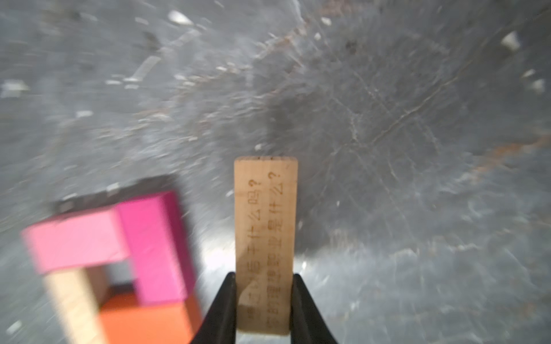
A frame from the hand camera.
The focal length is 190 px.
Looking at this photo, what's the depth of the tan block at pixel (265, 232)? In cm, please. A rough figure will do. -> 8
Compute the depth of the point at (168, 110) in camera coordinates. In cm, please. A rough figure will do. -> 11
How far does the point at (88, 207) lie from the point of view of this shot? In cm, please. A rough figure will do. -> 13
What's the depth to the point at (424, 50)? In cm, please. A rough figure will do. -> 9
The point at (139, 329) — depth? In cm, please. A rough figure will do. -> 12
